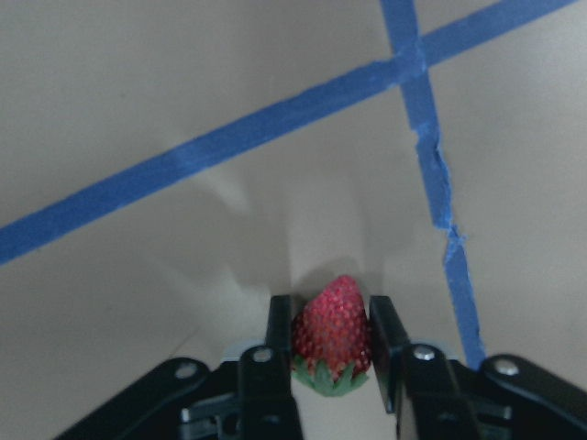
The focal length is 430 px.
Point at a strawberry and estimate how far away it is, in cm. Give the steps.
Position in the image: (331, 335)
Opposite edges: (329, 284), (332, 395)
Size in the image = sqrt((332 - 329)**2 + (395 - 284)**2) = 111 px
Real size ~ 3.7 cm
Depth = focal length * real size / size in the image = 430 * 3.7 / 111 = 14.3 cm
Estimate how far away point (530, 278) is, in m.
0.18
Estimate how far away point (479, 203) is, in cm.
15.9
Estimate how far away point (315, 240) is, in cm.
14.8
